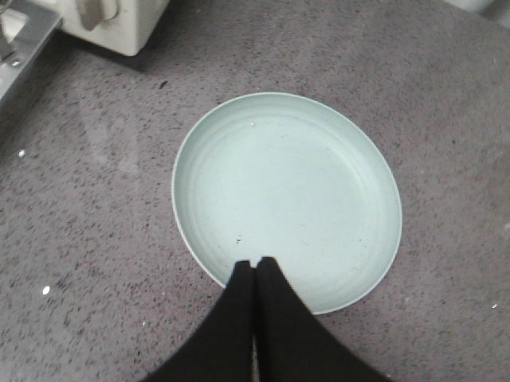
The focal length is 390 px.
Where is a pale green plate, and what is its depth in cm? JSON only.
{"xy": [279, 178], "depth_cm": 36.1}
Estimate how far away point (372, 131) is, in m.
0.423
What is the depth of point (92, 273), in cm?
29.0
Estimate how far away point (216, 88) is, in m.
0.392
